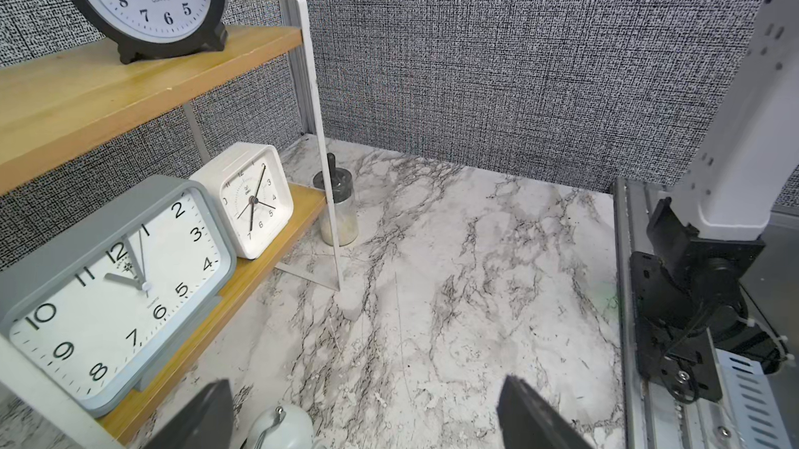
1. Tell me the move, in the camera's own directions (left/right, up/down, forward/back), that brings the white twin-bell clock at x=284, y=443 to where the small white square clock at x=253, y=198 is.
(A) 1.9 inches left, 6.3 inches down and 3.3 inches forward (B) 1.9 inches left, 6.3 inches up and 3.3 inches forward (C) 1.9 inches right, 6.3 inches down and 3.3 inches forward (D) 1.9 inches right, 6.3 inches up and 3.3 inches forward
(B) 1.9 inches left, 6.3 inches up and 3.3 inches forward
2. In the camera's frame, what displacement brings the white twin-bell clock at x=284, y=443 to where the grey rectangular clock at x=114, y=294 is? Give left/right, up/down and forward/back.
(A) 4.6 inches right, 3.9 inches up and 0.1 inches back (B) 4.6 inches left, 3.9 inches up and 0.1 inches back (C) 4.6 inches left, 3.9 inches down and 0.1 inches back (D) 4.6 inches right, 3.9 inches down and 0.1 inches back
(B) 4.6 inches left, 3.9 inches up and 0.1 inches back
